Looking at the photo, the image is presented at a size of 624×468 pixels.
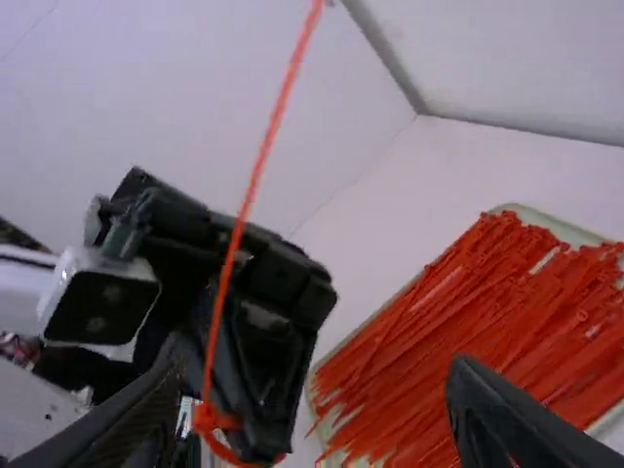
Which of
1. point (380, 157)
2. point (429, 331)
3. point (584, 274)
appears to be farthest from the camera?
point (380, 157)

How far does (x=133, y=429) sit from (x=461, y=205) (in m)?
0.569

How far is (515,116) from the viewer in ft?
2.034

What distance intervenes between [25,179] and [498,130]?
867mm

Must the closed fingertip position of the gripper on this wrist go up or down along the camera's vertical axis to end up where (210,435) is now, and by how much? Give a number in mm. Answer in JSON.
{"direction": "down", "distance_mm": 39}

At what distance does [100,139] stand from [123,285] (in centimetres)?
67.2

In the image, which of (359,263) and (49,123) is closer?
(359,263)

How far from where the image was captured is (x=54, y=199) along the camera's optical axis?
745 millimetres

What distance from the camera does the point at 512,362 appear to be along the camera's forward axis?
360mm

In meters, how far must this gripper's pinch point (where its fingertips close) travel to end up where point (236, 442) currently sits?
0.072

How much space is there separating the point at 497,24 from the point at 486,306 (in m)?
0.379

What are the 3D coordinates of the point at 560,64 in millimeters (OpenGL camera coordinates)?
(308, 217, -472)

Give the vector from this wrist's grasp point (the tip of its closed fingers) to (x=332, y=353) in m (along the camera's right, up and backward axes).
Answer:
(0.027, -0.125, -0.437)

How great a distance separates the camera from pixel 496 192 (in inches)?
21.25

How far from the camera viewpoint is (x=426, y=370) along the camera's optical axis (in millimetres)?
415

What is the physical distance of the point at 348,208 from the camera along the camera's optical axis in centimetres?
79.5

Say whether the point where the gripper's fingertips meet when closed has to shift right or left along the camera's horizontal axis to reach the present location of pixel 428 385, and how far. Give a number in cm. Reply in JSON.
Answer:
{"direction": "right", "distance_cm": 12.1}

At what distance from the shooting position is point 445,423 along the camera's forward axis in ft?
1.196

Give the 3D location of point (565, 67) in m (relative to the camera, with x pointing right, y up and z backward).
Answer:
(0.313, 0.211, -0.468)

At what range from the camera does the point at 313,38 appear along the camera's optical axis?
0.766 m

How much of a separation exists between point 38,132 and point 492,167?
79.7 cm

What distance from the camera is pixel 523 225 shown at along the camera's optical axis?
18.27 inches

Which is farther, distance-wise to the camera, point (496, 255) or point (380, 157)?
point (380, 157)

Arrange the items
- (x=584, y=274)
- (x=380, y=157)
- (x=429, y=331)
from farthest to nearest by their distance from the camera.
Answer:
(x=380, y=157) > (x=429, y=331) > (x=584, y=274)

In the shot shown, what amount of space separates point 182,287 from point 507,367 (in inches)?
12.27

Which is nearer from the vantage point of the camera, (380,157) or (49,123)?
(49,123)

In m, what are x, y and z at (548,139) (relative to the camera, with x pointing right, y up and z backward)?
(0.339, 0.142, -0.546)
